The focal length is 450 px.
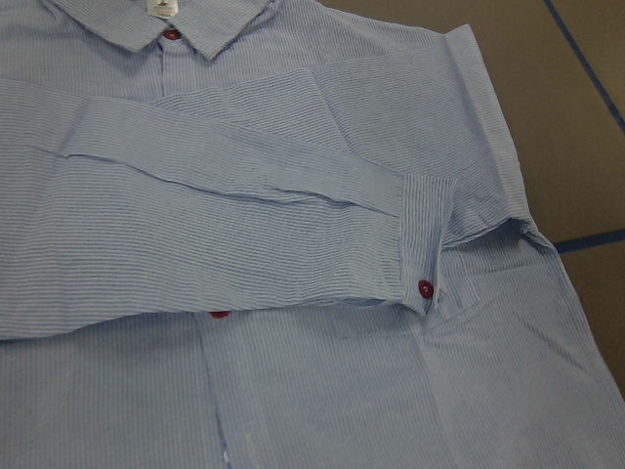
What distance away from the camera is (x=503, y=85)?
0.438 m

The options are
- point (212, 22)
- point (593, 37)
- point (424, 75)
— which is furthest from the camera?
point (593, 37)

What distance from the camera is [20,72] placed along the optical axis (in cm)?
33.4

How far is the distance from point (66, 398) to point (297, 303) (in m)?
0.142

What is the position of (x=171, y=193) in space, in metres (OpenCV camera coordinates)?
(-0.097, -0.030, 0.312)

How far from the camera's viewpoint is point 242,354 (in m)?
0.281

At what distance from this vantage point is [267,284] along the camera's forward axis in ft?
0.980

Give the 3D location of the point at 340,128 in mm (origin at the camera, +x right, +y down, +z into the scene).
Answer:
(22, -89, 373)

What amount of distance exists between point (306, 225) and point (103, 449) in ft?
0.599

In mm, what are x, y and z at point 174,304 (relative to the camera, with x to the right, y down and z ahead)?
(-82, 40, 268)

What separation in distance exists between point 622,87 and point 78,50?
523 mm

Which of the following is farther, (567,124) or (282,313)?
(567,124)

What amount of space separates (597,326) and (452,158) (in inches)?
6.74

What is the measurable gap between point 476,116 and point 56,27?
13.64 inches

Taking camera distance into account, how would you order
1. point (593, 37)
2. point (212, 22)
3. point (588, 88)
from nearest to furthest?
point (212, 22), point (588, 88), point (593, 37)

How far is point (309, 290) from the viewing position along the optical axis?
0.966ft

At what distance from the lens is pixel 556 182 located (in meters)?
0.399

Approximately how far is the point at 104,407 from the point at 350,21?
380 millimetres

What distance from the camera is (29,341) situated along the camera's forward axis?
26.0 cm

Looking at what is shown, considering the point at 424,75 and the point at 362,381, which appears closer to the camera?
the point at 362,381

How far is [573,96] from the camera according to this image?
45.3 cm

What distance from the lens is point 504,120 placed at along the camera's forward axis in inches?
15.15

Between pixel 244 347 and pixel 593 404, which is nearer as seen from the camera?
pixel 244 347
